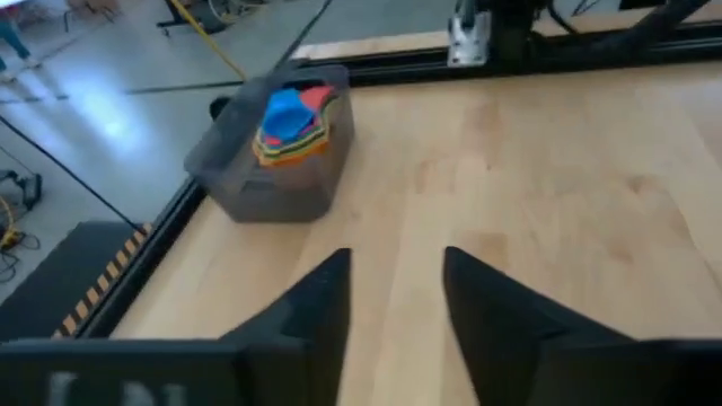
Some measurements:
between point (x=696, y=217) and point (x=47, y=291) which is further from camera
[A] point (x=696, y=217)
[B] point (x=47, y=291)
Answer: [B]
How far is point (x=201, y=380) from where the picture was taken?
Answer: 4 centimeters
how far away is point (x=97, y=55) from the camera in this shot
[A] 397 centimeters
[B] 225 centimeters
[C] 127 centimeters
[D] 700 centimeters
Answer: [A]
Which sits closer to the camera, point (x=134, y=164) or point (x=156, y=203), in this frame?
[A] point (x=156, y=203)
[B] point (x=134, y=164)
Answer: [A]
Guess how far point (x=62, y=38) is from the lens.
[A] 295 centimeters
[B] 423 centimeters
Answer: [B]
